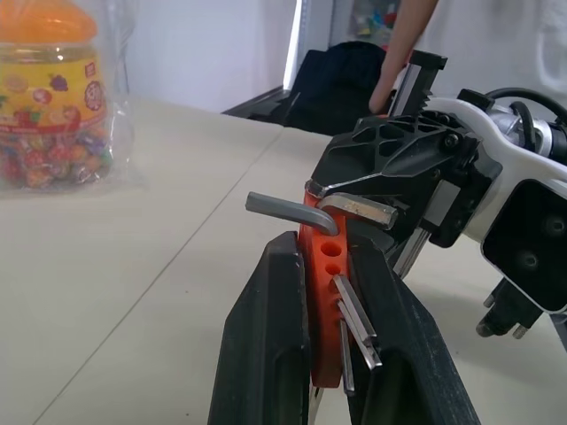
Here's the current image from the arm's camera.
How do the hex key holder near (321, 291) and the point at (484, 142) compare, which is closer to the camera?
the hex key holder near (321, 291)
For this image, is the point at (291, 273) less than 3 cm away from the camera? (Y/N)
N
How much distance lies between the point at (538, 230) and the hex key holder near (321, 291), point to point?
10.5 cm
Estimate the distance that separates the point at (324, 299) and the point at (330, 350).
0.9 cm
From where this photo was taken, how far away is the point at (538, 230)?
12.7 cm
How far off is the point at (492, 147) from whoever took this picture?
13.5 cm
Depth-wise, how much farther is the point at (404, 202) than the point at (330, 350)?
5.7 cm
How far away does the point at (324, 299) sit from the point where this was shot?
6.8 cm
